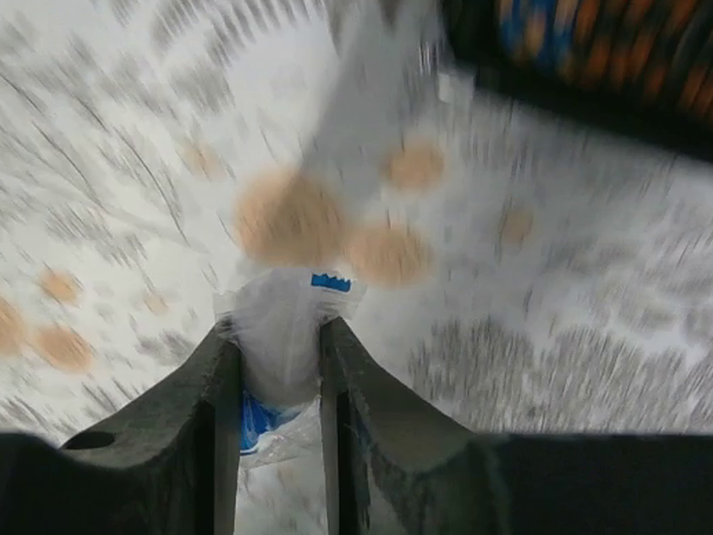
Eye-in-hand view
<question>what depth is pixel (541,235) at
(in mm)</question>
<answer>236 millimetres</answer>
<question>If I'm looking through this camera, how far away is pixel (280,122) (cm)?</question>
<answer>22.2 centimetres</answer>
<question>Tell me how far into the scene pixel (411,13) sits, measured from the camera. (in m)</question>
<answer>0.200 metres</answer>
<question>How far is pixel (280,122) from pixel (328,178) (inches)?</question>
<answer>1.1 inches</answer>
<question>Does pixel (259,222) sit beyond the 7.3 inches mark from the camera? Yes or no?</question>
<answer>Yes</answer>
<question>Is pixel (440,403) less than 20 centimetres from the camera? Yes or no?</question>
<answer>No</answer>
